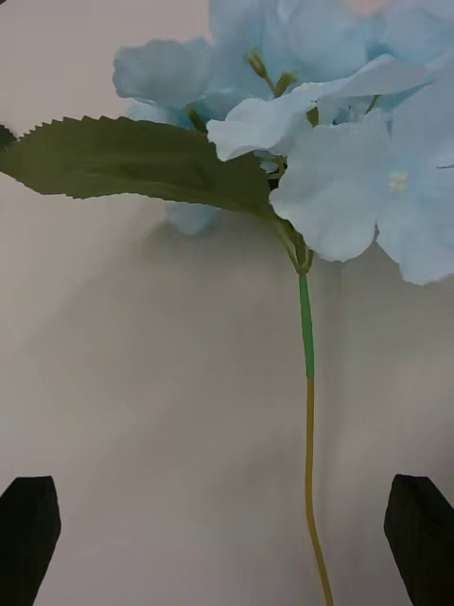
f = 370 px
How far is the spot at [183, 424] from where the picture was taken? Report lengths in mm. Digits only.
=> 202
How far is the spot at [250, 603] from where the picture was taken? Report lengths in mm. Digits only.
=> 180
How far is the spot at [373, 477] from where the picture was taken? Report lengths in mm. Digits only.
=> 187
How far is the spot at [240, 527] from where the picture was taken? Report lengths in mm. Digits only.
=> 188
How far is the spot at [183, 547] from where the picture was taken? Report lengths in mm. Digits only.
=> 188
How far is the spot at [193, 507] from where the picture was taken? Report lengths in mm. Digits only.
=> 192
